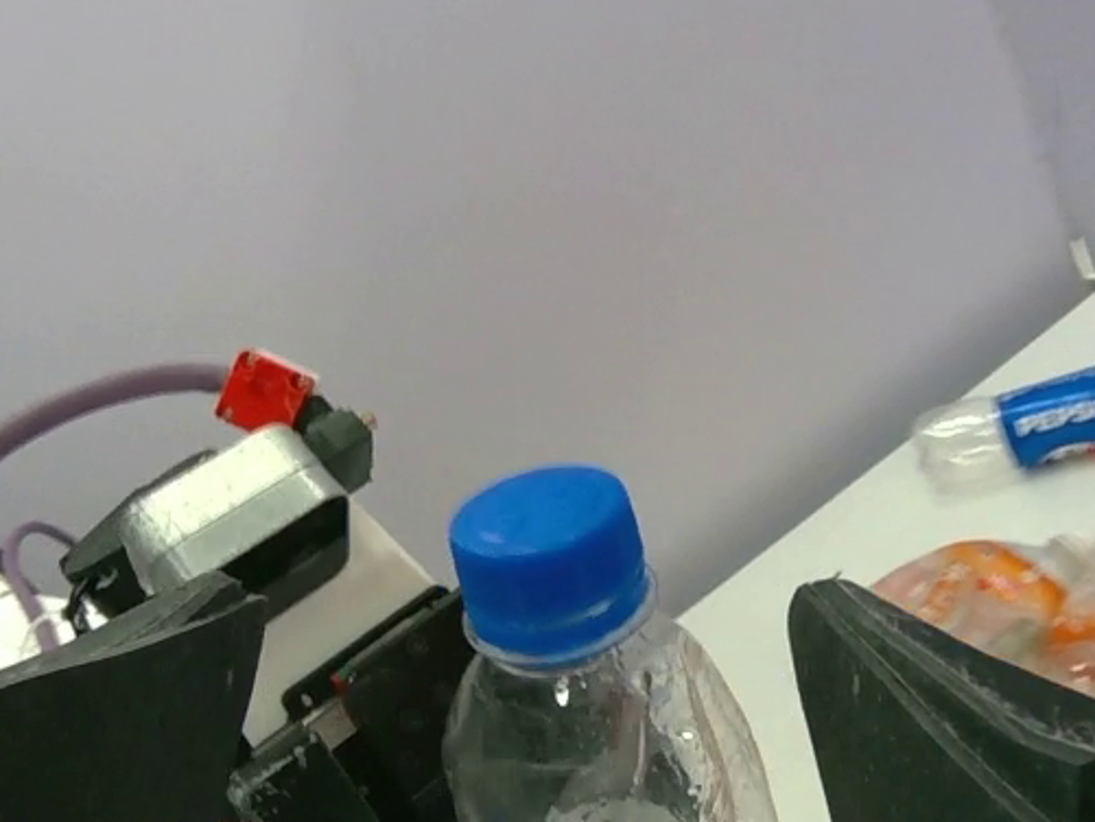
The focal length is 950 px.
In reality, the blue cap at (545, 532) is 2.9 centimeters wide.
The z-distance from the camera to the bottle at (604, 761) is 15.1 centimeters.
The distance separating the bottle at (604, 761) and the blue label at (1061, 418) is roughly 63.6 centimeters.
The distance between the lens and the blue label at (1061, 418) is 67.0 centimeters.
